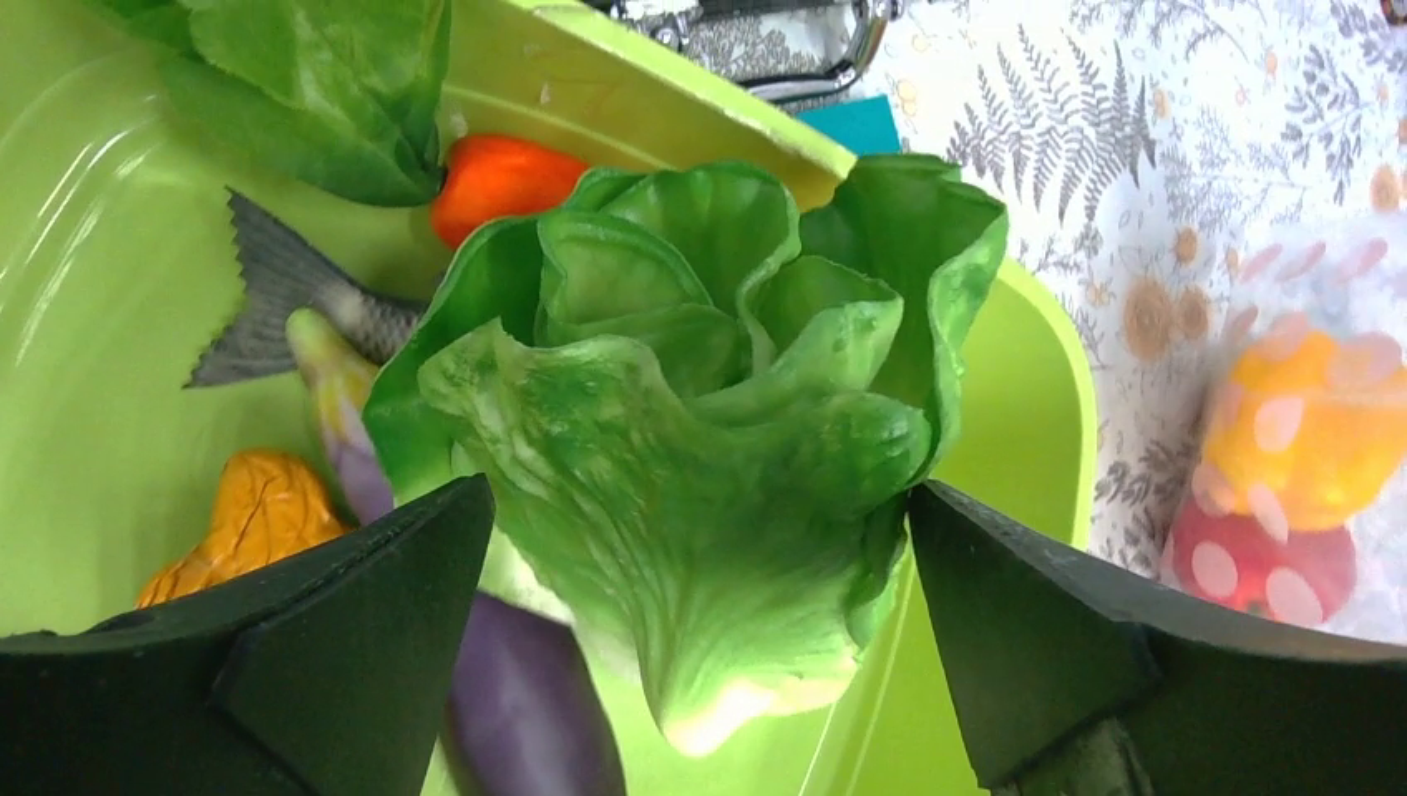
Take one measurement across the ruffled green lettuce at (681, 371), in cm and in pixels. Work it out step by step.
Real size: about 10.4 cm
Edges: (471, 237), (902, 512)
Size in pixels = sqrt((902 - 471)^2 + (512 - 237)^2) = 511 px
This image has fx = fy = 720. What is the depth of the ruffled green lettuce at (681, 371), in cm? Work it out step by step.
Distance = focal length * real size / size in pixels = 720 * 10.4 / 511 = 14.7 cm
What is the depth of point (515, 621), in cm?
20.4
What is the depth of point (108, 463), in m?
0.20
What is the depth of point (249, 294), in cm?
20.7
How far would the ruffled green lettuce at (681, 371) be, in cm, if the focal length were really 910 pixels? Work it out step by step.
Distance = focal length * real size / size in pixels = 910 * 10.4 / 511 = 18.5 cm
